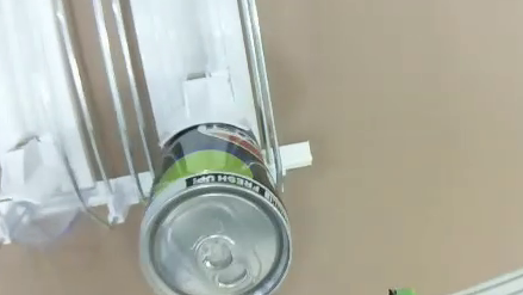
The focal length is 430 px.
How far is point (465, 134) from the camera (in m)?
0.308
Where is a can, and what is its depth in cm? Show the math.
Position in the image: (215, 240)
Edges: (143, 219), (287, 219)
Span in pixels = 287 − 143 = 144 px
Physical span ≈ 5.0 cm
Distance from the camera = focal length × physical span / span in pixels = 430 × 5.0 / 144 = 14.9 cm
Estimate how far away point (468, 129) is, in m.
0.307
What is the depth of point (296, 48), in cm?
27.1
